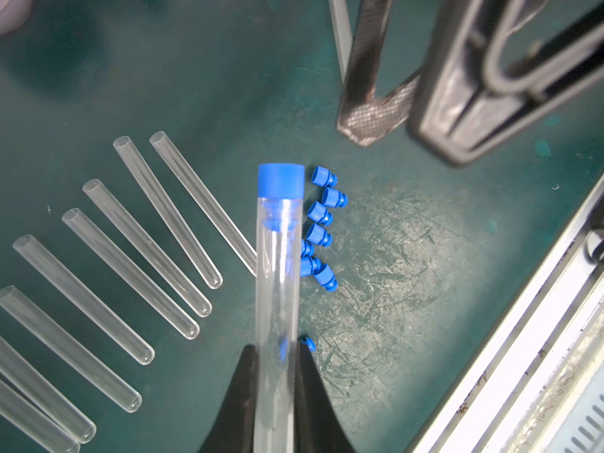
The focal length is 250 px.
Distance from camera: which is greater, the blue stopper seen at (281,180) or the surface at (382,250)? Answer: the surface at (382,250)
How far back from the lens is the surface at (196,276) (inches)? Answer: 8.5 in
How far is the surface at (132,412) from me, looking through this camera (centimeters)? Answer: 20.5 cm
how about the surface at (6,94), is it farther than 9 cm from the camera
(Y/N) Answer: Y
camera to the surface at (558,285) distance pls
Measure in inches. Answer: 10.2 in
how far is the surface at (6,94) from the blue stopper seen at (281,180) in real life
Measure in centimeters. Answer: 30.1 cm
